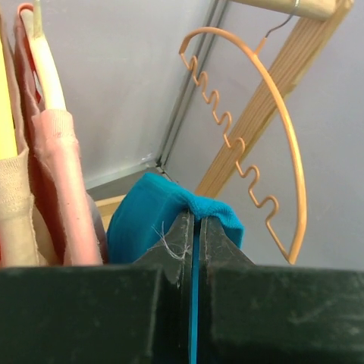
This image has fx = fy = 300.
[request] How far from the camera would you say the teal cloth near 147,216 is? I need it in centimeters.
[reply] 15.8
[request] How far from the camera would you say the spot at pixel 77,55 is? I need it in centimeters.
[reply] 52.5
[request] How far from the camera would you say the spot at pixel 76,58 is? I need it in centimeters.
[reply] 52.7
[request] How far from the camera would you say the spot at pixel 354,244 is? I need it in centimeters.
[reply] 58.0
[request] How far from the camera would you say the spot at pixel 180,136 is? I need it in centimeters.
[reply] 85.8
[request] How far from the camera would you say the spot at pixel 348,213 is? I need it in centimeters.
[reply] 57.0
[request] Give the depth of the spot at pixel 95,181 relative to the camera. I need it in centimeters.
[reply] 79.6
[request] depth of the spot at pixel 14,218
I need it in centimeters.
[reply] 15.7
